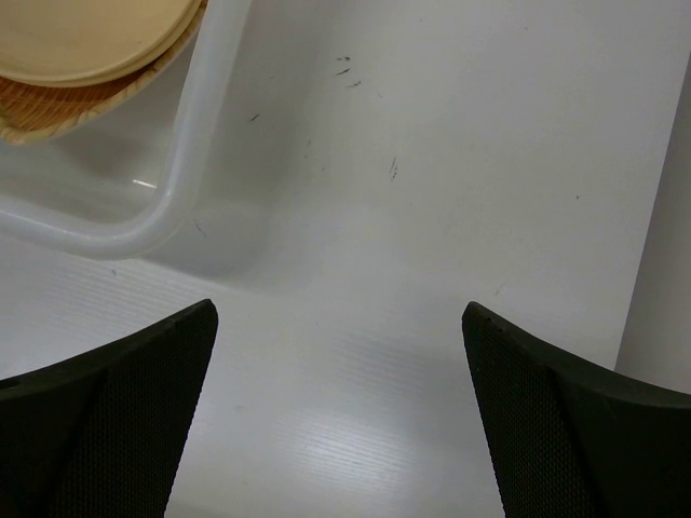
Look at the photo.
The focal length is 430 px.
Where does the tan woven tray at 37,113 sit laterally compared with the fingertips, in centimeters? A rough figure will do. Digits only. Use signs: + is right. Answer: -20
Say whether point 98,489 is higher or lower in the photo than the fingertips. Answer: lower
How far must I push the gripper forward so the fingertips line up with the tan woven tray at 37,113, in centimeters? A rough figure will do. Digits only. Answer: 16
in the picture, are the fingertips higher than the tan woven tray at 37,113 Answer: no
